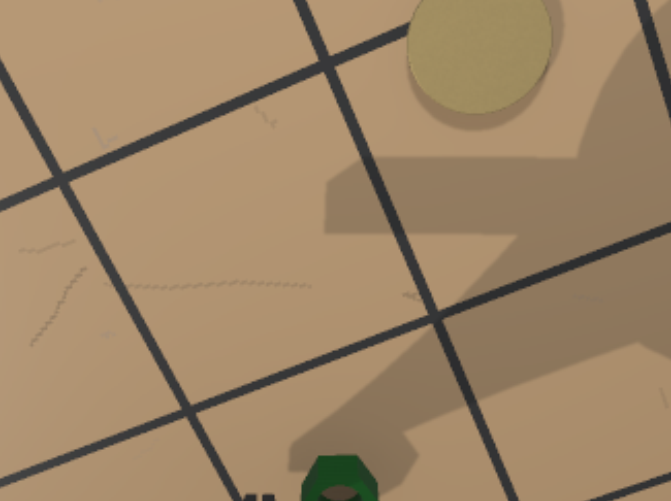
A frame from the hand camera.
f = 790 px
Not the pixel distance, the real one: how far is the spot at pixel (118, 69) from the coin at (480, 40)? Say it as you would aloud. Six centimetres.
What distance is the coin at (480, 40) from the camera at? Say it as you would aloud. Thirteen centimetres.
Find the depth of the spot at pixel (118, 69). Say it as you would aloud. Thirteen centimetres.
Let me know the depth of the spot at pixel (323, 89). Say it as you would aloud. Thirteen centimetres.
What depth would a depth sensor at the camera report for the spot at pixel (643, 341)? Say it as you would aloud. Fifteen centimetres.
How far back is the spot at pixel (638, 368) relative to the spot at pixel (380, 67), as seen by the camera? Say it as you would aloud. Two centimetres.
Give me the depth of the spot at pixel (238, 203). Say it as you would aloud. Fourteen centimetres.
Find the distance between the spot at pixel (343, 308) and the camera. Say it as you would aloud. Fourteen centimetres.
